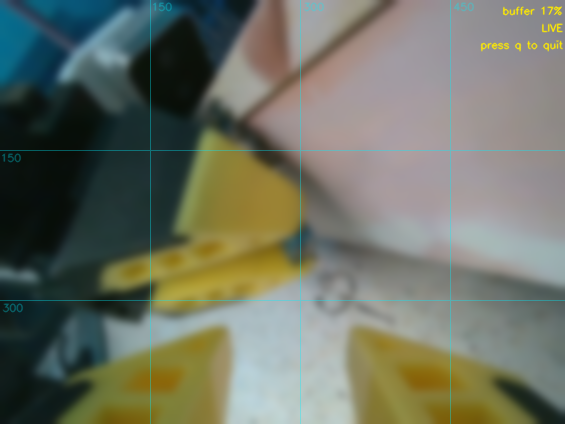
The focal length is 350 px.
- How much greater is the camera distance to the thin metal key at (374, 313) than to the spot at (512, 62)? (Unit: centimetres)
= 15.0
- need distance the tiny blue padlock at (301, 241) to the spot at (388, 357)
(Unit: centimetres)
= 4.7
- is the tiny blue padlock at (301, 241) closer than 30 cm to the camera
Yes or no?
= yes
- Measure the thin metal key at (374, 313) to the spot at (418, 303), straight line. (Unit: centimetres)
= 2.5
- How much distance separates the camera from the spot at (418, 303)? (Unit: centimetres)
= 17.9
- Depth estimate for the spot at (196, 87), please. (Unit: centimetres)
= 16.9
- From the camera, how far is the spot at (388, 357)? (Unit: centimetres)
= 7.2
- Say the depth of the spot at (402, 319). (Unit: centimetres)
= 18.1
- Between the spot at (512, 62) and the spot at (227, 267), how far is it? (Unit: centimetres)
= 9.8
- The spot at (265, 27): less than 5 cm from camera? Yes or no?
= no
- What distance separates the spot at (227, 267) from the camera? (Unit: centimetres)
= 11.9
